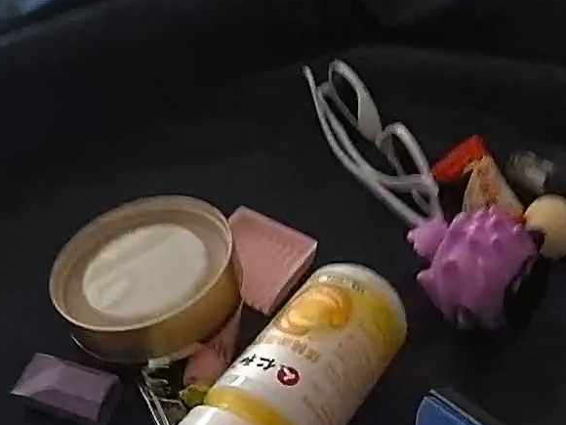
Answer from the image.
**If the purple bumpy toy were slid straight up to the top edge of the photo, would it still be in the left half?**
no

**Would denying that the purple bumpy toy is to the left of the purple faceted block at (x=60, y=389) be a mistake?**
no

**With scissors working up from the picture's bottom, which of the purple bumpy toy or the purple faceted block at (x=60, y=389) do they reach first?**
the purple faceted block

